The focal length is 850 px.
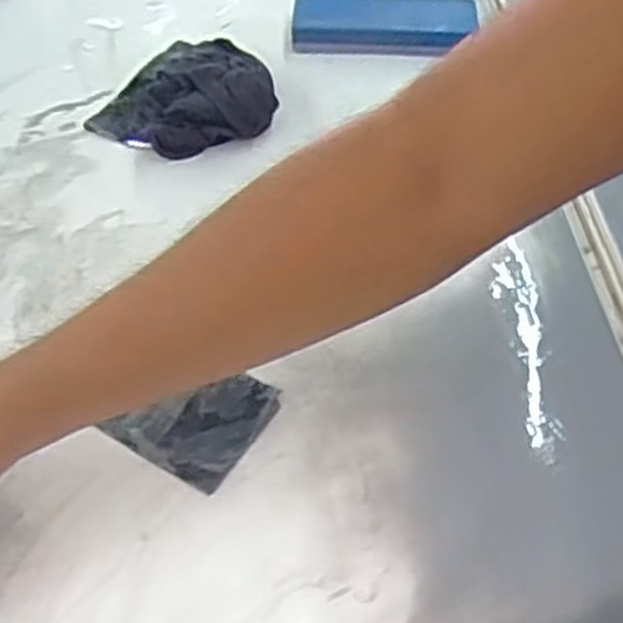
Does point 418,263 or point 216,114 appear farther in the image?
point 216,114

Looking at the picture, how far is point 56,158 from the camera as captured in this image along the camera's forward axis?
61.0cm

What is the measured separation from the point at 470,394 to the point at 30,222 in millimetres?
307

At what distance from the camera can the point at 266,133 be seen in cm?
59.8

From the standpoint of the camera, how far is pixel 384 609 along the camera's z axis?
416 millimetres

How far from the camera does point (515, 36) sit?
318 millimetres

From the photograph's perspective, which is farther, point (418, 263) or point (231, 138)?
point (231, 138)

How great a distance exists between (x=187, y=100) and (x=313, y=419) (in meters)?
0.237

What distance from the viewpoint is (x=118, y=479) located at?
0.461 m

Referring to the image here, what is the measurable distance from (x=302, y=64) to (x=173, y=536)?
14.59 inches

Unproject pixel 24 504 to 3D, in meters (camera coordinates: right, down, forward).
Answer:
(-0.148, 0.101, 0.458)

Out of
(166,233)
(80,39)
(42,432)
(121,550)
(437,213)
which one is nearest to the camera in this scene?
(437,213)

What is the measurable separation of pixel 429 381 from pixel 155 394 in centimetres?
15.6

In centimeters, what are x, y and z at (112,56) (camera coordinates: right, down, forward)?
(-15.4, -20.0, 70.3)

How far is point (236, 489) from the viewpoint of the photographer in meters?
0.452

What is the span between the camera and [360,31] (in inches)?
25.55

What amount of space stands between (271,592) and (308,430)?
0.290 ft

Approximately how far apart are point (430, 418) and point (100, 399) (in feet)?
0.581

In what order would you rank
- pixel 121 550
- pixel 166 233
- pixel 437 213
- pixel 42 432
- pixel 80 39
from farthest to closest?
1. pixel 80 39
2. pixel 166 233
3. pixel 121 550
4. pixel 42 432
5. pixel 437 213

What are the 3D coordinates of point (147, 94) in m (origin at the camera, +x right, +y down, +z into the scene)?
(-0.109, -0.147, 0.602)

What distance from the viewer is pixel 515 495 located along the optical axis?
0.440 m

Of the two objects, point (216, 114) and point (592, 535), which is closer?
point (592, 535)

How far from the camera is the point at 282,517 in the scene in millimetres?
443
